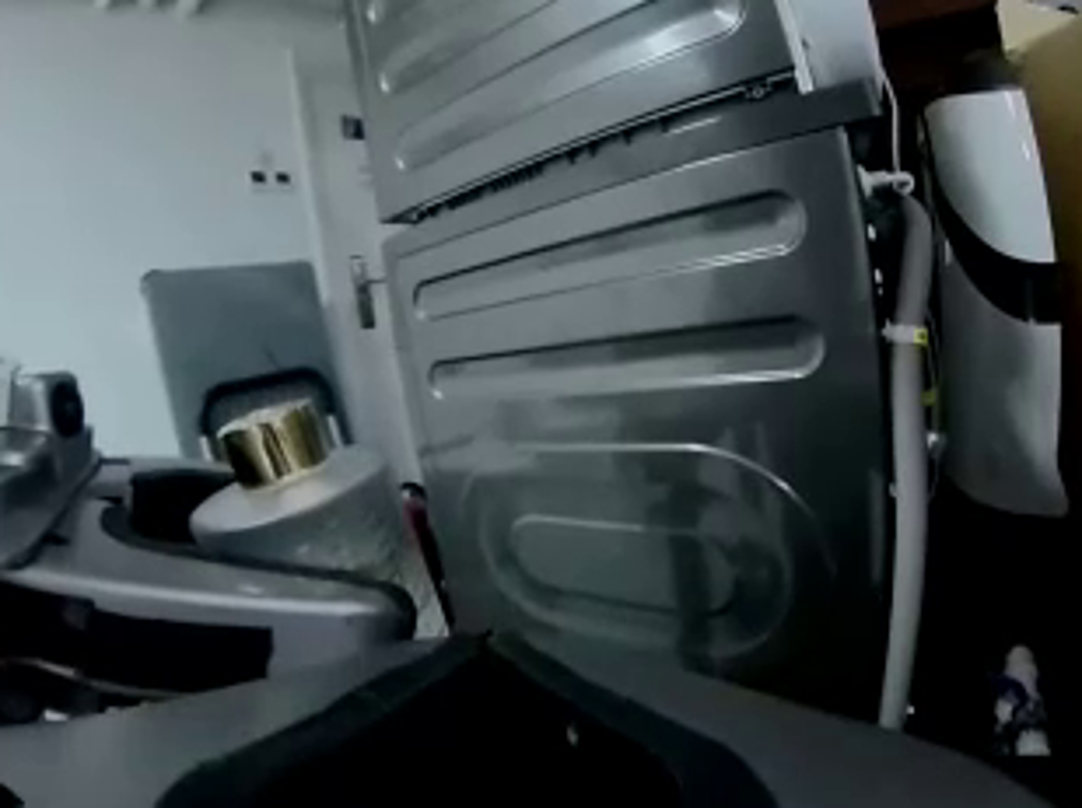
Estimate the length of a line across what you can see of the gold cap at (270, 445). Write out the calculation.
Real size ≈ 3.1 cm
Opposite edges: (230, 461), (328, 424)
Size in pixels = √((328 - 230)² + (461 - 424)²) = 105 px
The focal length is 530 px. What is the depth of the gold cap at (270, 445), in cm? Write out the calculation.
Distance = focal length × real size / size in pixels = 530 × 3.1 / 105 = 15.6 cm
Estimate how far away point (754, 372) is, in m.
0.37
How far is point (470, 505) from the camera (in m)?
0.60
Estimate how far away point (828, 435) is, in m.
0.34
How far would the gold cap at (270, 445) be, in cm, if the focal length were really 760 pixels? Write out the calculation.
Distance = focal length × real size / size in pixels = 760 × 3.1 / 105 = 22.4 cm
